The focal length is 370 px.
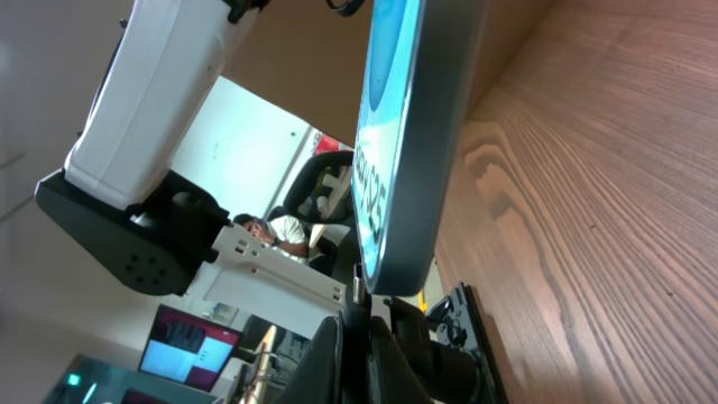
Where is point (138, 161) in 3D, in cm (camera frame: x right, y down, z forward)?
(-16.0, -3.0, 26.7)

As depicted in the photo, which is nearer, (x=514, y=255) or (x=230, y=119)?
(x=514, y=255)

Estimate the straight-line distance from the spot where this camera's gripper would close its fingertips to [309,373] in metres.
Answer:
0.032

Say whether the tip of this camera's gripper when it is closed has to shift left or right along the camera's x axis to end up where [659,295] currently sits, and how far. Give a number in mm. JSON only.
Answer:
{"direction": "right", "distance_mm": 261}

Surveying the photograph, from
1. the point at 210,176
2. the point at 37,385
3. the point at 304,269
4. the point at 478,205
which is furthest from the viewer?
the point at 37,385

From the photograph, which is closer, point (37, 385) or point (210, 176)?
point (210, 176)

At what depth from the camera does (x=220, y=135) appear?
2.466 metres

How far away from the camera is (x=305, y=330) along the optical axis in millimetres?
357

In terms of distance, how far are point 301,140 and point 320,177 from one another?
0.362m

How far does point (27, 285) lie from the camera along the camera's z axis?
2874mm

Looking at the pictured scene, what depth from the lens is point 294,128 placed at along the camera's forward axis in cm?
248.0

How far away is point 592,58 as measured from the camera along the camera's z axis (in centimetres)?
51.5

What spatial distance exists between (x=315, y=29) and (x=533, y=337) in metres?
0.664

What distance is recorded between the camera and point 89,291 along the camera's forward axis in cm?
293.5

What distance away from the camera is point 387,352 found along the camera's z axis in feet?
0.234

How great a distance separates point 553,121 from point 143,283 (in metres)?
0.557

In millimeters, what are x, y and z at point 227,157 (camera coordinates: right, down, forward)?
(-894, -303, 2534)

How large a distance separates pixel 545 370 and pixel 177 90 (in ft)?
1.399

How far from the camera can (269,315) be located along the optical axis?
1.140ft

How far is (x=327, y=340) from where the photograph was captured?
76mm

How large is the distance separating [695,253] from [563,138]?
23.9 centimetres

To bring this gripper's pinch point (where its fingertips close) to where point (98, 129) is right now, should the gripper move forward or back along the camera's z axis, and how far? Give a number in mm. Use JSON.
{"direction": "forward", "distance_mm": 158}

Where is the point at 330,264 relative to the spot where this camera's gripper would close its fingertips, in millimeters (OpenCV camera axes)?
(-175, 409, 2466)

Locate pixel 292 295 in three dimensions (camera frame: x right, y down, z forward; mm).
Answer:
(-59, 88, 340)

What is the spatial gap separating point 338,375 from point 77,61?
111.34 inches

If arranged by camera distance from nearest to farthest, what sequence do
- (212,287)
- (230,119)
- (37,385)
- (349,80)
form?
(212,287), (349,80), (230,119), (37,385)

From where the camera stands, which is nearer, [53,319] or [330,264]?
[330,264]
